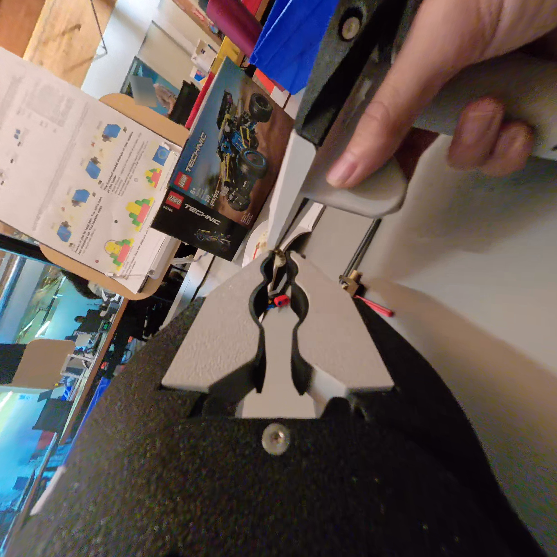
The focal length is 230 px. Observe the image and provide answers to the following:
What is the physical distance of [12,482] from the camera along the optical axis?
151.45 inches

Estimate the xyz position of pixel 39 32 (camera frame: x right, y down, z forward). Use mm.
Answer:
(-3703, -3811, 3618)

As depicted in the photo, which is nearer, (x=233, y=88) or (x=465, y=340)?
(x=465, y=340)

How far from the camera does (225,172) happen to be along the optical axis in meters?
0.36

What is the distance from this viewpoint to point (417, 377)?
67 mm

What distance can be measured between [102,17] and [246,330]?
26.177 feet

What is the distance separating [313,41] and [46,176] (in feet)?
1.70

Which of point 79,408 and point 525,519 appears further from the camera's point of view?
point 79,408

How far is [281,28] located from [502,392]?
50.2cm

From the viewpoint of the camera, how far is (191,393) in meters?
0.06

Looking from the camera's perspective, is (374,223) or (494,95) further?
(374,223)

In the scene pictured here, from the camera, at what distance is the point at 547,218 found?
115 mm

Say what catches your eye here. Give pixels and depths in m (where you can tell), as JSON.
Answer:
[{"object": "red axle", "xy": [373, 307]}, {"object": "small tan-and-black assembly", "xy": [350, 278], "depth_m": 0.186}]

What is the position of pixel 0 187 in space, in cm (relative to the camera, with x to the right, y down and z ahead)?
(-51.9, -16.9, 43.6)

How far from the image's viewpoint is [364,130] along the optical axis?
0.309 feet

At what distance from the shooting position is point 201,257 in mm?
593

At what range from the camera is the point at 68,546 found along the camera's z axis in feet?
0.12
